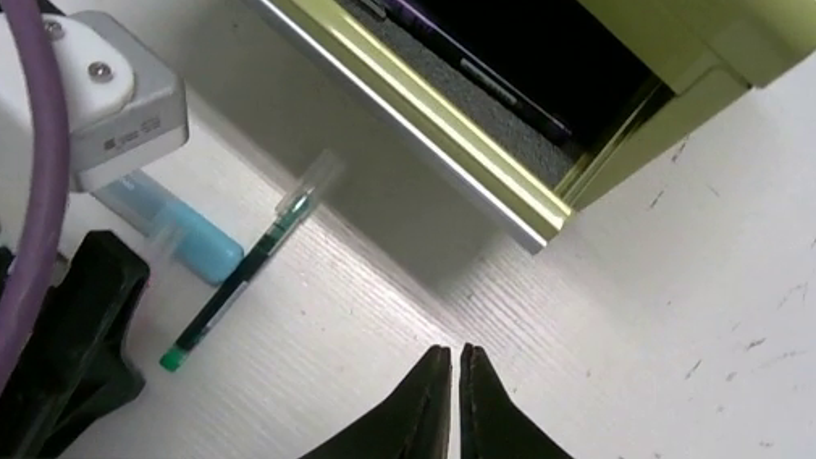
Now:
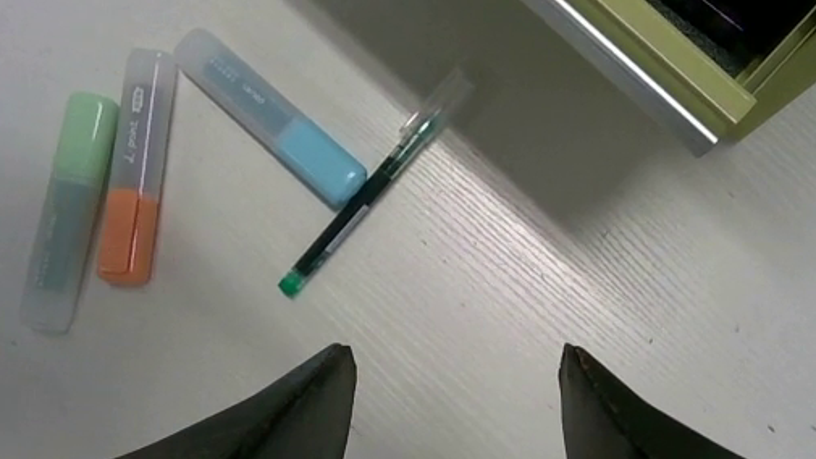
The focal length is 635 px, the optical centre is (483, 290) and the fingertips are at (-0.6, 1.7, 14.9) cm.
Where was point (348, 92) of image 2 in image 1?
[222, 173]
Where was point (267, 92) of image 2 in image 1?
[138, 178]
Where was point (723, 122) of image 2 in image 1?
[549, 227]
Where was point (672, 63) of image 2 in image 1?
[501, 176]
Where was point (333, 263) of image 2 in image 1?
[214, 337]
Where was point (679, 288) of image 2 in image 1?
[537, 341]
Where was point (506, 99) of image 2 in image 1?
[375, 176]
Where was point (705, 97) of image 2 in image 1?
[531, 206]
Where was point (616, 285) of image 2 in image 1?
[482, 341]
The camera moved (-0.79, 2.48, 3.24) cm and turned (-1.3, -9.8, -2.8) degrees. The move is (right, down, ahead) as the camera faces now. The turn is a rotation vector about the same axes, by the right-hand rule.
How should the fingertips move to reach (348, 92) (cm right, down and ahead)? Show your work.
In image 1: (222, 173)
Lens distortion: small
With the camera's turn undone = (222, 173) rotated by (1.3, 9.8, 2.8) degrees = (347, 155)
Parallax in y = 155 - 92 = 63 px
Pixels from centre = 155 - 290 = -135 px
Depth = (focal length * move down - pixels from centre * move ahead) / parallax = (635 * 2.48 - (-135) * 3.24) / 63 = (1574.8 - (-437.4)) / 63 = 2012.2 / 63 = 31.9 cm
Right of the camera = (x - centre x) * depth / focal length = (348 - 483) * 31.9 / 635 = -6.8 cm
Down from the camera = (y - centre y) * depth / focal length = (92 - 290) * 31.9 / 635 = -9.9 cm
From the fingertips = (right, down, depth) - fingertips = (-6.8, -9.9, 31.9) - (-0.6, 1.7, 14.9) = (-6.2, -11.6, 17.0) cm
Would closing now pinch that exact spot? no
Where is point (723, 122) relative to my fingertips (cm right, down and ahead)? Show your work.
In image 1: (549, 227)
Lens distortion: small
With the camera's turn undone = (549, 227) rotated by (1.3, 9.8, 2.8) degrees = (666, 216)
Parallax in y = 216 - 122 = 94 px
Pixels from centre = 216 - 290 = -74 px
Depth = (focal length * move down - pixels from centre * move ahead) / parallax = (635 * 2.48 - (-74) * 3.24) / 94 = (1574.8 - (-239.76)) / 94 = 1814.56 / 94 = 19.3 cm
Right of the camera = (x - centre x) * depth / focal length = (723 - 483) * 19.3 / 635 = 7.3 cm
Down from the camera = (y - centre y) * depth / focal length = (122 - 290) * 19.3 / 635 = -5.1 cm
From the fingertips = (right, down, depth) - fingertips = (7.3, -5.1, 19.3) - (-0.6, 1.7, 14.9) = (7.9, -6.8, 4.4) cm
Would closing now pinch that exact spot? no
